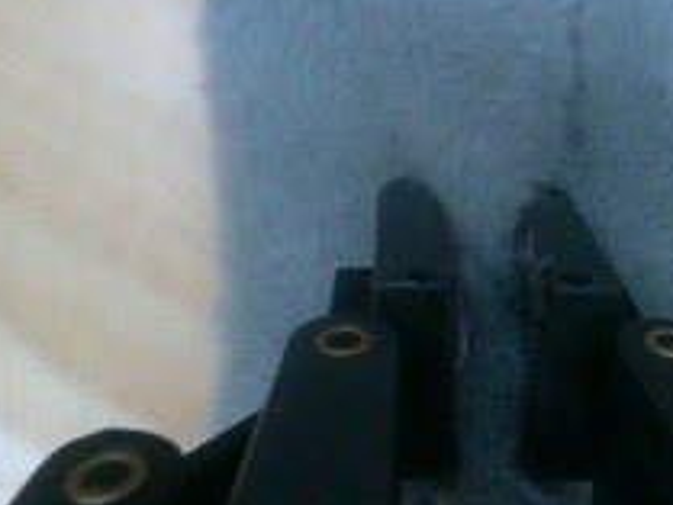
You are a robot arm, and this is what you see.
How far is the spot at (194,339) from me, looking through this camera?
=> About 10.5 centimeters.
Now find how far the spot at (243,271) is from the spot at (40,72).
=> Just about 6.9 centimeters.
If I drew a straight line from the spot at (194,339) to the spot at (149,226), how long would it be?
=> About 3.4 centimeters, straight-line.
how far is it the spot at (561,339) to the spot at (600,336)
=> I'd say 0.4 centimeters.
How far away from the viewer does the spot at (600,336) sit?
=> 7.6 centimeters, roughly.
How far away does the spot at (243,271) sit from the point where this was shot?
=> About 10.9 centimeters from the camera.
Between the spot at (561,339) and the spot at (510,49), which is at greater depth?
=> The farther one is the spot at (510,49).
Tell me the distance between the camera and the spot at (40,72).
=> Close to 14.4 centimeters.
